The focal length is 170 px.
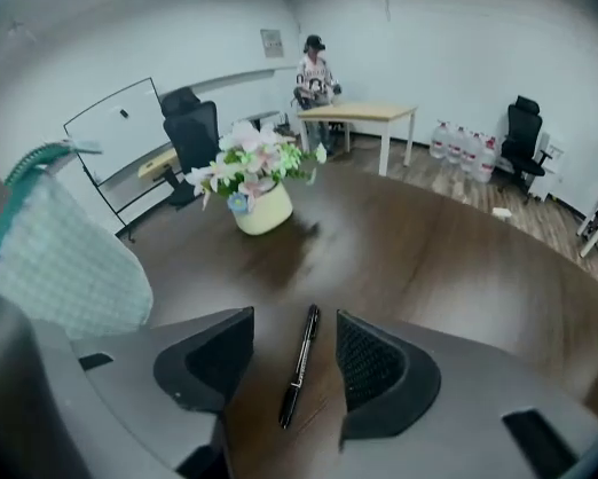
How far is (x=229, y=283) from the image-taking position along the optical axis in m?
0.285

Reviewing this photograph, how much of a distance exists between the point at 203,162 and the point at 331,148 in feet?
6.285

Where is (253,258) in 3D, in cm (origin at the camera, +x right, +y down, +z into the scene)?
(-8.4, 3.6, 31.5)

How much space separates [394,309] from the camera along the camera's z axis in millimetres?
212

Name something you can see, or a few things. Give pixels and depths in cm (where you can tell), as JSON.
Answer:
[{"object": "black pen", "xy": [300, 362], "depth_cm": 18.6}, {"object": "pouch", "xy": [55, 264]}]

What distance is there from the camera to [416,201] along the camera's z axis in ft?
1.134

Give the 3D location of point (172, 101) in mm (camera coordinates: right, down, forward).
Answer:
(-1011, -1084, 941)

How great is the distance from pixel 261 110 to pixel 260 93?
1.012 ft

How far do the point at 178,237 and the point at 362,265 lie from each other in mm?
437

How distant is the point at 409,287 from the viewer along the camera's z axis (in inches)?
8.95

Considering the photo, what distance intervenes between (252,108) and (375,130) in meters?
2.232

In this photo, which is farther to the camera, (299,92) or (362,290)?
(299,92)

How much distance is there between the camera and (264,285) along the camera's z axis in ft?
0.894

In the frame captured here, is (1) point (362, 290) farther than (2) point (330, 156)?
No

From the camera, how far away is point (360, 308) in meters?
0.223

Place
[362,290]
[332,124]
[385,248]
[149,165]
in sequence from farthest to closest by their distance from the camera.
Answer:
1. [332,124]
2. [149,165]
3. [385,248]
4. [362,290]

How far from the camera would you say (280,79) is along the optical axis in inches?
96.34

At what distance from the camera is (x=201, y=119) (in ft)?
3.684
